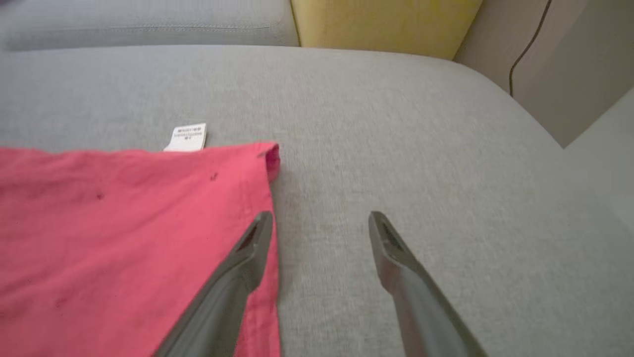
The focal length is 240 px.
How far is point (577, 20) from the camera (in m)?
0.292
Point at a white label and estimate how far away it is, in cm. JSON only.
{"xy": [187, 136], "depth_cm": 18.8}
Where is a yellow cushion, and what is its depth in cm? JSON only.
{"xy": [381, 24], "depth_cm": 42.0}
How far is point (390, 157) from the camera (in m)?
0.206
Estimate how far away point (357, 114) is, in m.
0.235
